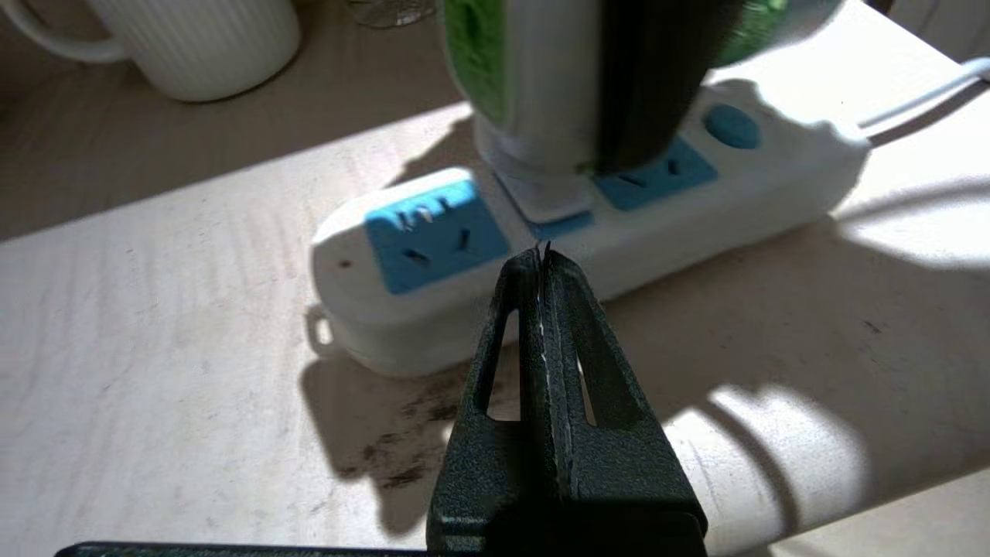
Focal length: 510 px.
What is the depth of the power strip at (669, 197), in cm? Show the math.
Real size: about 16.9 cm
Edge pixels: (322, 307), (864, 137)
Size in the image = sqrt((864 - 322)^2 + (307 - 137)^2) = 568 px
Distance from the camera = focal length * real size / size in the image = 510 * 16.9 / 568 = 15.2 cm
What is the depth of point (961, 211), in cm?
17.8
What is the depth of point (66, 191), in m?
0.257
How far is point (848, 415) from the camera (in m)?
0.145
